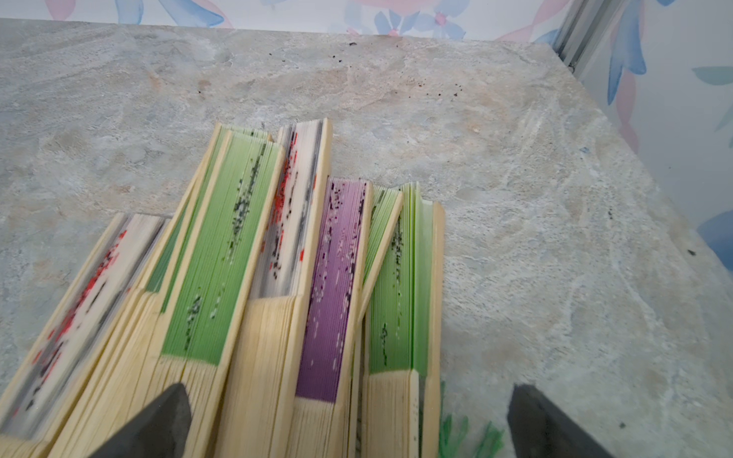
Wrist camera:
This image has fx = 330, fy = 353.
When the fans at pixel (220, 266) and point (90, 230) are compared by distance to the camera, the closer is the fans at pixel (220, 266).
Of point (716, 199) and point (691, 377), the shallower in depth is point (691, 377).
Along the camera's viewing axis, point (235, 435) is 122mm out.
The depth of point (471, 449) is 160mm.
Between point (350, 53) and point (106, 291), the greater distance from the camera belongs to point (350, 53).
